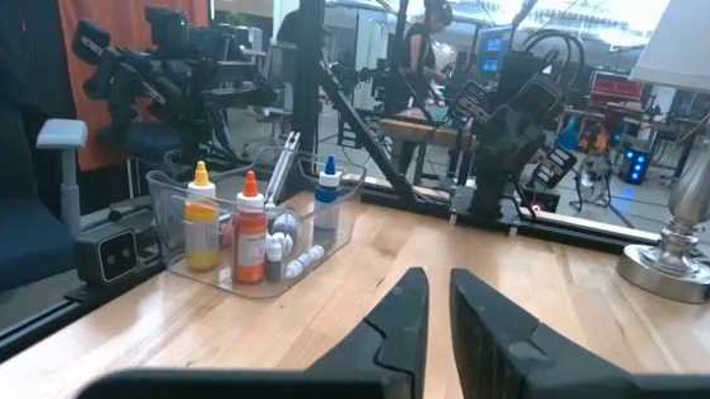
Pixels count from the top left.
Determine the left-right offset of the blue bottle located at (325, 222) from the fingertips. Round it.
left by 0.10m
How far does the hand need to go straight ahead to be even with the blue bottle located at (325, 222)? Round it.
approximately 0.42m
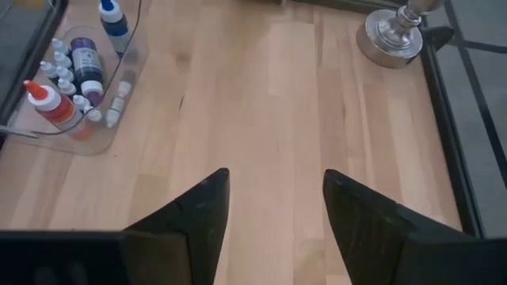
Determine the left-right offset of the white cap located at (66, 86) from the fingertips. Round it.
left by 0.28m
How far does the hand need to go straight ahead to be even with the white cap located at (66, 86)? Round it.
approximately 0.27m
